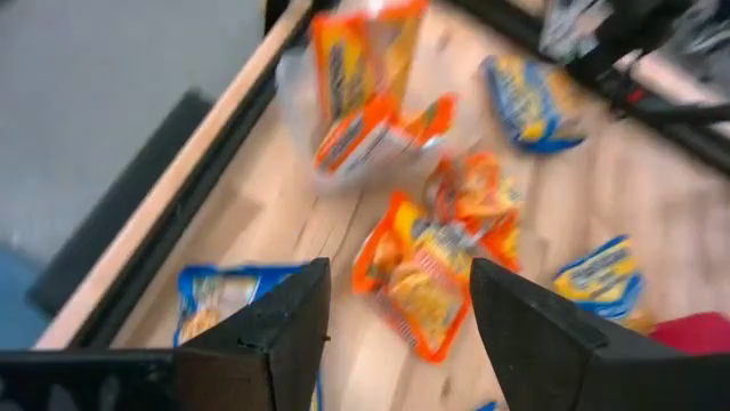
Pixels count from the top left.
Operator: depth from camera for the point at (513, 115)
1: 13.6 cm 2: 46.0 cm 3: 84.7 cm 4: 25.0 cm
Robot: 2
Operator: How far is the point at (191, 49) from where the picture was taken?
1: 240.7 cm 2: 132.8 cm
Robot: 2
Operator: Give the depth of the point at (129, 61) relative to the camera.
1: 124.2 cm 2: 184.1 cm
Robot: 1
Operator: Is the camera closer to the point at (496, 332) than to the point at (63, 101)?
1: No 2: Yes
Robot: 2
